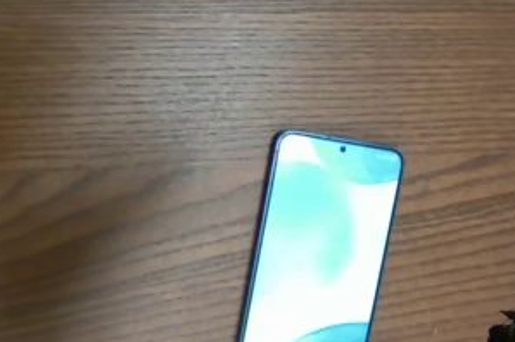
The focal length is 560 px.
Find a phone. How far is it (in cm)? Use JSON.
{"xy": [332, 183], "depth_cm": 31.1}
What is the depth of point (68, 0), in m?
0.29
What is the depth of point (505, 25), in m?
0.32
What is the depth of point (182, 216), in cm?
31.0
